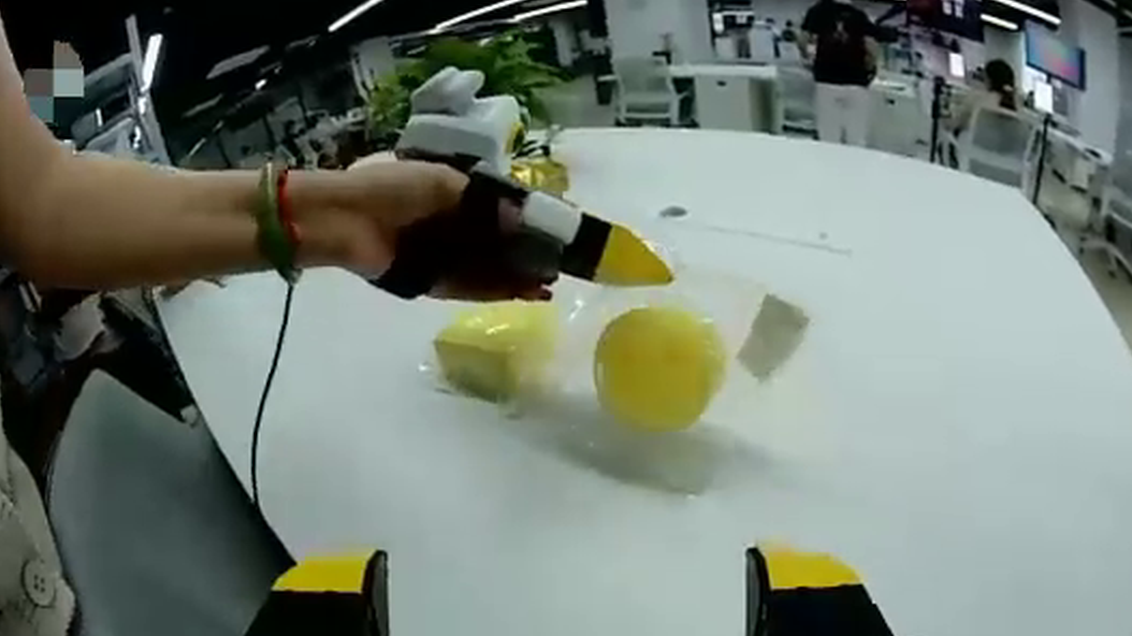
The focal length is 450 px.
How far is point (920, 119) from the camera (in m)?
1.98
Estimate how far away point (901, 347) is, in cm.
32.0
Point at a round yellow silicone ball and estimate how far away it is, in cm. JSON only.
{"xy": [660, 357], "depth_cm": 26.9}
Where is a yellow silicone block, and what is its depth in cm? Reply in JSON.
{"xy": [492, 351], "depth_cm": 34.8}
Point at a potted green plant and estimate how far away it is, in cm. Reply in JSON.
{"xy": [503, 61], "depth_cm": 71.9}
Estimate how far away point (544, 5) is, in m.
4.27
